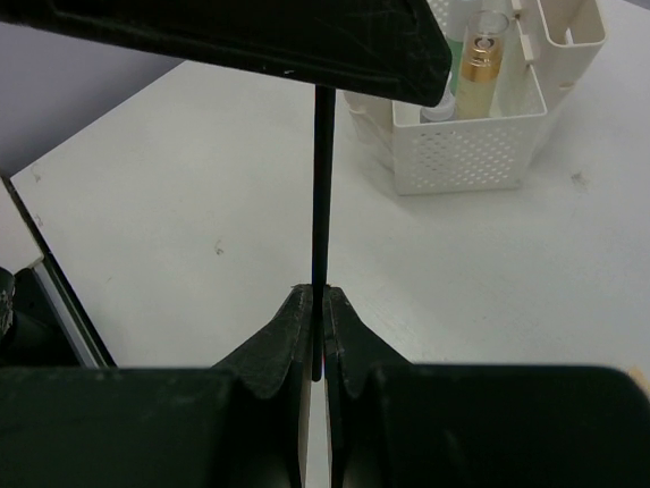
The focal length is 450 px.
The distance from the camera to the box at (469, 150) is 38.3 centimetres.
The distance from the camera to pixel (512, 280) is 38.9 centimetres.
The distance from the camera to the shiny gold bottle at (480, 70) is 40.0 centimetres.
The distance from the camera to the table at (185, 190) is 49.2 centimetres.
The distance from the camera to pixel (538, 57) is 35.7 centimetres.
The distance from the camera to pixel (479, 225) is 42.0 centimetres.
